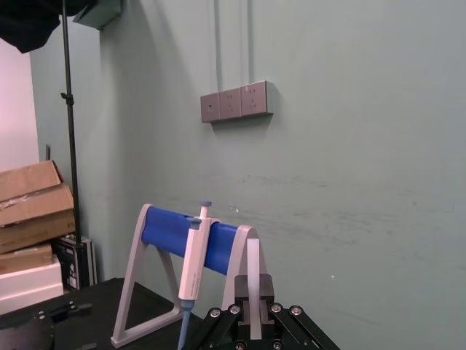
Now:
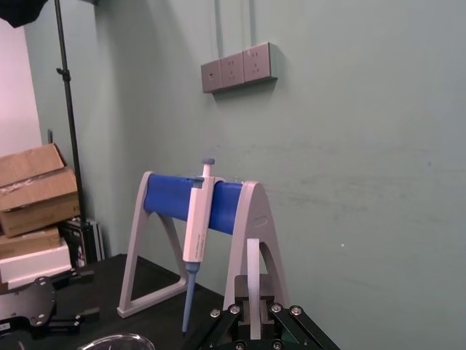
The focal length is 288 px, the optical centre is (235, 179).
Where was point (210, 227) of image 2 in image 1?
[205, 265]
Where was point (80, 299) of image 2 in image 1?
[74, 326]
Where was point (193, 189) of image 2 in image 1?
[190, 230]
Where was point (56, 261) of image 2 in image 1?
[47, 279]
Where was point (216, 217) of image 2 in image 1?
[211, 257]
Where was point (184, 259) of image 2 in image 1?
[180, 296]
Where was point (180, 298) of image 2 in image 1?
[174, 329]
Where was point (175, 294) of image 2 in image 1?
[169, 323]
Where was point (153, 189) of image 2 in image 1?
[152, 223]
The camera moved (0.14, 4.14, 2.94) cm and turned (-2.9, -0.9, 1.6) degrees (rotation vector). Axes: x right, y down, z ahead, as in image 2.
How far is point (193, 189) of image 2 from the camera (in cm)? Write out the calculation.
Match in image 1: (190, 230)
Lens distortion: small
With the camera's turn undone = (190, 230) rotated by (2.9, 0.9, -1.6) degrees = (196, 216)
Parallax in y = 216 - 189 = 27 px
Pixels from centre = 216 - 179 = 37 px
Depth = (focal length × move down - pixels from centre × move ahead) / parallax = (288 × 4.14 - 37 × 2.94) / 27 = (1192.32 - 108.78) / 27 = 1083.54 / 27 = 40.1 cm
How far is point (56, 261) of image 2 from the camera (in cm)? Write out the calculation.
Match in image 1: (47, 279)
Lens distortion: small
With the camera's turn undone = (47, 279) rotated by (2.9, 0.9, -1.6) degrees = (59, 267)
Parallax in y = 267 - 261 = 6 px, too small to triangulate
Depth by eye ≈ 154.1 cm
